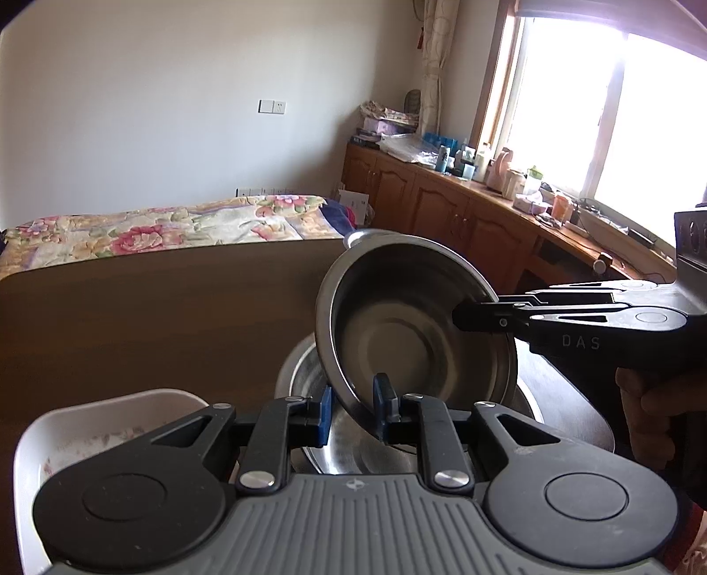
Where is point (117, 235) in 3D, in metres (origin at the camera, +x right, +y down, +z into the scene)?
(-0.817, -0.242, 0.879)

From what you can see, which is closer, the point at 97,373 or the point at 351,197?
the point at 97,373

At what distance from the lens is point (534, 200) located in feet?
3.85

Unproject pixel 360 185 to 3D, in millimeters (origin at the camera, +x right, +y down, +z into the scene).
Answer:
(16, -783, 2045)

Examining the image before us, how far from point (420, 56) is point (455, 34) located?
1.353 feet

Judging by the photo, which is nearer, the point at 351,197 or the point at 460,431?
the point at 460,431

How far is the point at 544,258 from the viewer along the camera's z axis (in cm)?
111.9

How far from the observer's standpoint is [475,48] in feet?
4.70

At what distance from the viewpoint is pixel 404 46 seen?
178.2 centimetres

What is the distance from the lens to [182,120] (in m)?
1.47

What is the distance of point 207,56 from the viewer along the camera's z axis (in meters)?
1.31

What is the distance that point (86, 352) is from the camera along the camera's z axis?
0.21 m

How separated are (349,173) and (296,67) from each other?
2.712 feet

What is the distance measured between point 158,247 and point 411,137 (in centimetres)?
160.6

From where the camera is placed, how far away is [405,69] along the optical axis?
75.03 inches

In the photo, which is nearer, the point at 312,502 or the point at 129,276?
the point at 312,502

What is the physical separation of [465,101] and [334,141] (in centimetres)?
91.3

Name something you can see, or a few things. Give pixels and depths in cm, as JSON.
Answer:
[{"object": "dark wooden table", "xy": [155, 319], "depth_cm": 27.0}, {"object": "steel bowl", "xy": [411, 336], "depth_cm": 20.2}, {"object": "white dish", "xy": [111, 420], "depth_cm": 15.2}]
